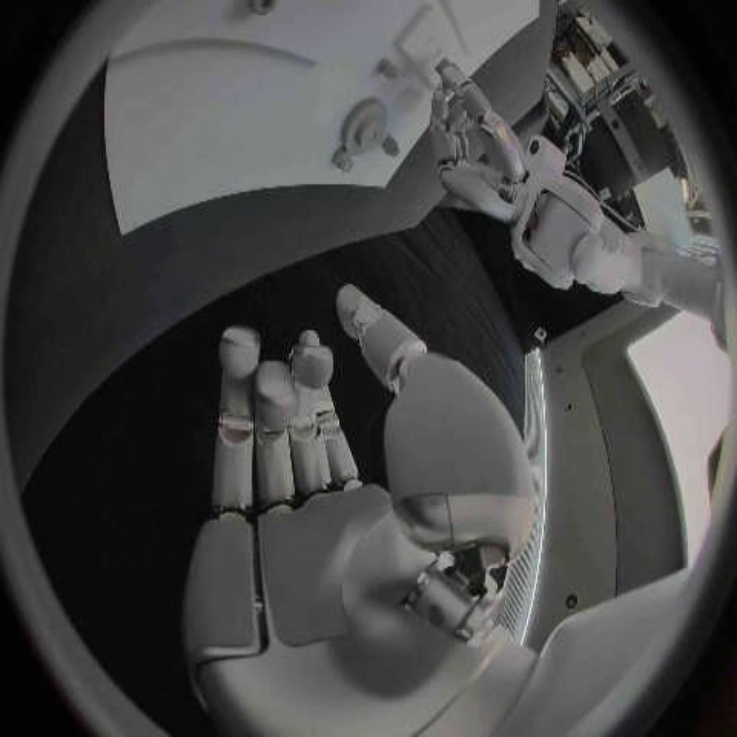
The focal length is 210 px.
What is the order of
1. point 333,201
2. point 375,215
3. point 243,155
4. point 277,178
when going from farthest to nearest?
point 375,215 > point 333,201 > point 277,178 > point 243,155

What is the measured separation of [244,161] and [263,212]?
0.074 metres

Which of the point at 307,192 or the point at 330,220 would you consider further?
the point at 330,220

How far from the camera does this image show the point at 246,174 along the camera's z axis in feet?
0.453

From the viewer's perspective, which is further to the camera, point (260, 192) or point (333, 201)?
point (333, 201)

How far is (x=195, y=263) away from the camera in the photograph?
6.72 inches

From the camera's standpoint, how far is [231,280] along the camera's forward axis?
0.807 feet

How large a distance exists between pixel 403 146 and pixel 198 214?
30.0cm

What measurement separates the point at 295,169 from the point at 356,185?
0.455ft

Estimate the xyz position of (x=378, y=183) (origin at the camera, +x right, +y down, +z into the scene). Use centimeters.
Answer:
(2.8, -26.4, 31.4)

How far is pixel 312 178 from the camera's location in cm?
20.4

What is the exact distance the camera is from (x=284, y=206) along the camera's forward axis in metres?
0.218

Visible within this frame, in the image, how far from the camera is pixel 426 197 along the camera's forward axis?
54.4 cm

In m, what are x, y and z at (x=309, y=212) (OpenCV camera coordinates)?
(-0.078, -0.182, 0.264)

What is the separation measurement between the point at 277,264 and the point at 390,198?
28.0 cm

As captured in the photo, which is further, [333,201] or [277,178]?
[333,201]

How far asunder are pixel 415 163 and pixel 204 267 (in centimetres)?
39.8

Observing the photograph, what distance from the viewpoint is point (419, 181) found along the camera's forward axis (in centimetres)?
41.7

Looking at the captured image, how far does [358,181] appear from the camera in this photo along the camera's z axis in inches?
10.74

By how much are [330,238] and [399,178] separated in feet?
0.572

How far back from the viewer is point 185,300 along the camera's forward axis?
0.193 meters

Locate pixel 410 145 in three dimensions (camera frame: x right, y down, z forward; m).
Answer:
(0.079, -0.296, 0.262)

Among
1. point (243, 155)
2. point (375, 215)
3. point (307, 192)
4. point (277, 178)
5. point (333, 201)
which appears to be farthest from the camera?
point (375, 215)
